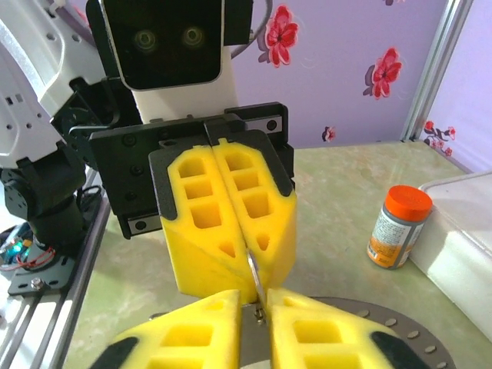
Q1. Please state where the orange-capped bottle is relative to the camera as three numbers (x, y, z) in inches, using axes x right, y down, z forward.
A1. (7.5, 1.0, 13.9)

